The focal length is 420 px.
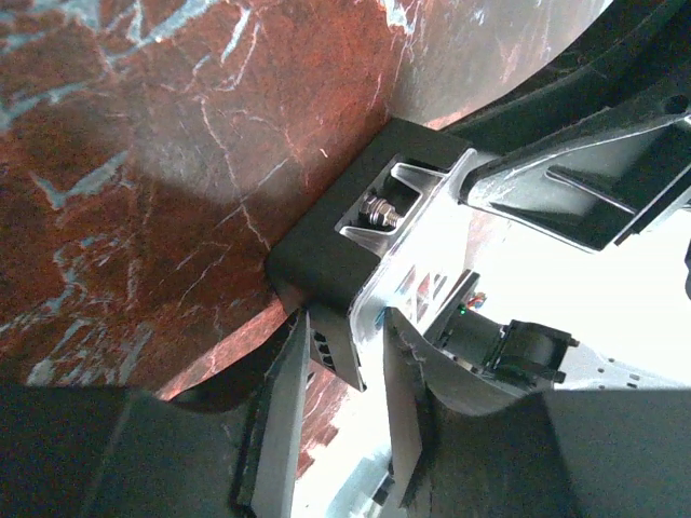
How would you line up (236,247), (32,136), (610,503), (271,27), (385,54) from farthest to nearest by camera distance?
(385,54)
(236,247)
(271,27)
(32,136)
(610,503)

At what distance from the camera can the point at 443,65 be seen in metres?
0.186

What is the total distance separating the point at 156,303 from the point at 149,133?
1.66 inches

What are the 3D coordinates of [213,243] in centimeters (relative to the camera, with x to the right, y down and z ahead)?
(-3.5, -0.5, 11.1)

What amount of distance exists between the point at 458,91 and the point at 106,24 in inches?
7.30

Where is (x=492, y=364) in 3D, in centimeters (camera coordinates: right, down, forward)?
(17.5, 12.5, 50.6)

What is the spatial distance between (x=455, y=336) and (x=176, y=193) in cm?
47.1

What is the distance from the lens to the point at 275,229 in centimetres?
13.3

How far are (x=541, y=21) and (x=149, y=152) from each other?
31.6 centimetres

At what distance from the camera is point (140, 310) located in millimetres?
99

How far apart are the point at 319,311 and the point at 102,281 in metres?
0.064

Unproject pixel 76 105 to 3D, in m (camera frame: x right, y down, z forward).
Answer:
(-0.044, -0.025, 0.068)

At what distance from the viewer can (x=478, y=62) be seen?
0.735 ft

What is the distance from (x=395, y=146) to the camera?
15.4 centimetres

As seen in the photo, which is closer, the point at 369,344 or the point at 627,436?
the point at 627,436

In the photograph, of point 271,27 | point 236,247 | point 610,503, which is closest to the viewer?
point 610,503

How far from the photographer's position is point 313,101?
0.394 feet

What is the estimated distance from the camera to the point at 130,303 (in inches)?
3.76

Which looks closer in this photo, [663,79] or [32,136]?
[32,136]

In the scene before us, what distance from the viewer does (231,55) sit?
0.292 ft

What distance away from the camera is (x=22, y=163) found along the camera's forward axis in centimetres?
6.5

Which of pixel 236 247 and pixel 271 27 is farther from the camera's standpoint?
pixel 236 247
